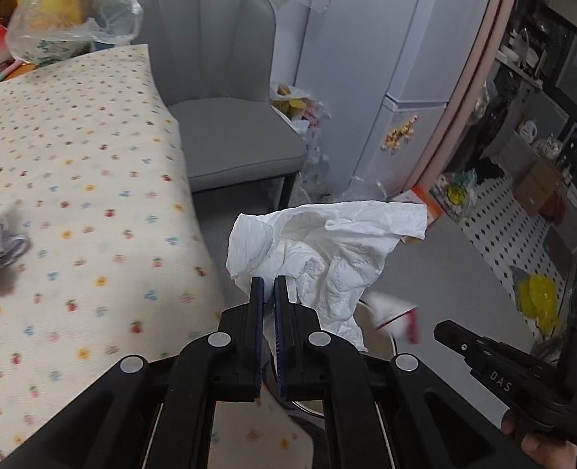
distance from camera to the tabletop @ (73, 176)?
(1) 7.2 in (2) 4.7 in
1
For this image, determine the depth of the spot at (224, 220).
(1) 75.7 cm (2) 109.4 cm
2
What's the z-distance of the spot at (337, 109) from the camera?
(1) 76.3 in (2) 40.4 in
2
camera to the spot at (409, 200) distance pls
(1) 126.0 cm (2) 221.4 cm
1
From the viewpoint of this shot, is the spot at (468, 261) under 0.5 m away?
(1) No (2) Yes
1
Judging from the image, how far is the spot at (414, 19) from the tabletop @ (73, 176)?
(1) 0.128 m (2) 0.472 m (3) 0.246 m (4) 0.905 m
4
